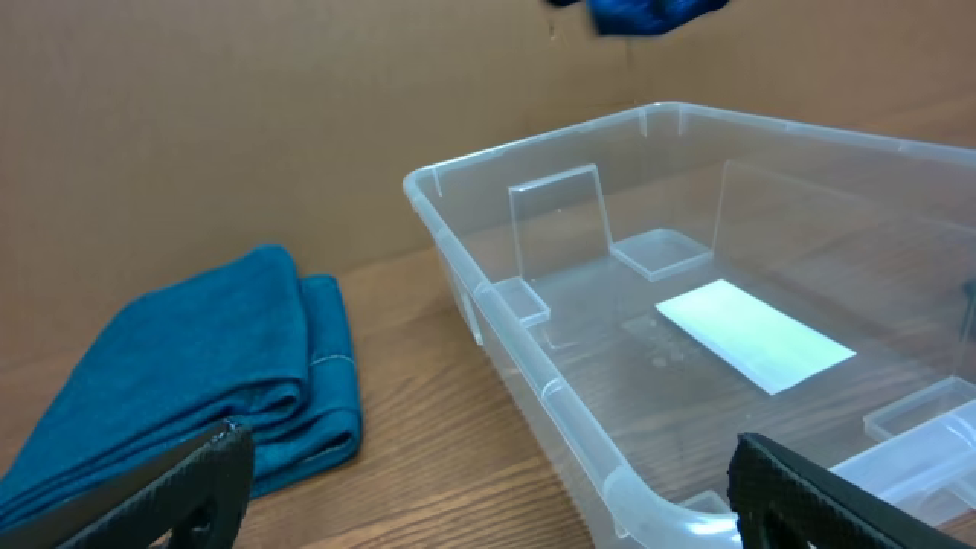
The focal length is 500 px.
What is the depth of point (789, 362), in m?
0.330
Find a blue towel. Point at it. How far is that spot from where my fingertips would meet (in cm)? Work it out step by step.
Where the fingertips would meet: pixel (485, 451), depth ≈ 9.5 cm
Blue towel: pixel (200, 380), depth ≈ 35.4 cm
Ahead = object depth - fingertip depth = 35.4 - 9.5 = 25.9 cm
Right of the fingertips ≈ -20.8 cm
Down from the fingertips ≈ 4.2 cm
Straight-line distance = √(ahead² + right² + down²) = √(25.9² + (-20.8)² + 4.2²) = 33.5 cm
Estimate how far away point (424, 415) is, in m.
0.358
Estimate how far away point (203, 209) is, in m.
0.537
